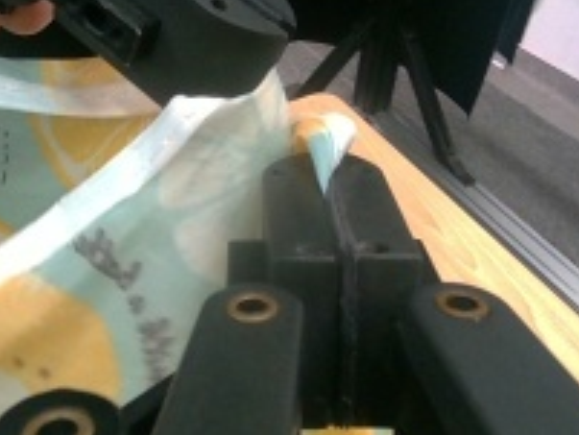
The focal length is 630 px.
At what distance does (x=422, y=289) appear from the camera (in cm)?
7.4

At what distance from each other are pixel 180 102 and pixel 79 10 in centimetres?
2.4

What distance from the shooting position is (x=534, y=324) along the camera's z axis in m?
0.534

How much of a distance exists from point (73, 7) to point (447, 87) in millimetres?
1687

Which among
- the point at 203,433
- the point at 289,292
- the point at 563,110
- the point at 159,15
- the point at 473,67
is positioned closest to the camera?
the point at 203,433

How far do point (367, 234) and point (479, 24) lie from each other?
160.8 centimetres

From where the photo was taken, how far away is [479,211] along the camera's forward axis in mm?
1503

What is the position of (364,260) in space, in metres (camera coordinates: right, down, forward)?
(0.009, 0.005, 0.078)

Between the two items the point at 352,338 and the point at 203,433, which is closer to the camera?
the point at 203,433

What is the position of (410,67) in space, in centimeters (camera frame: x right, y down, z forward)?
(30.5, -38.1, 158.0)

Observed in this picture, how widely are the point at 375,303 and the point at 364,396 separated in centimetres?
1.2

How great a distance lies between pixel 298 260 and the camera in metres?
0.079

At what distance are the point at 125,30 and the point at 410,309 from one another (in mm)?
65

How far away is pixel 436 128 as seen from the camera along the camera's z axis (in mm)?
1591

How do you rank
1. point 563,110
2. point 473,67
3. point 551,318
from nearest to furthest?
point 551,318 → point 473,67 → point 563,110

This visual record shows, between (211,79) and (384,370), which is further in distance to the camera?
(211,79)

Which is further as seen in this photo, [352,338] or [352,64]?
[352,64]

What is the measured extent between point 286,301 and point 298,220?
0.063 feet

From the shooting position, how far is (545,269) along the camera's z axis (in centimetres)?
139.2

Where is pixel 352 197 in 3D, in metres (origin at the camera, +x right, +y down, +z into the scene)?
(0.009, -0.003, 0.094)

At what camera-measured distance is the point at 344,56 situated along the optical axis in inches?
62.74

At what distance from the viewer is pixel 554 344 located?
522 millimetres

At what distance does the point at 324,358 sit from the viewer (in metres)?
0.081
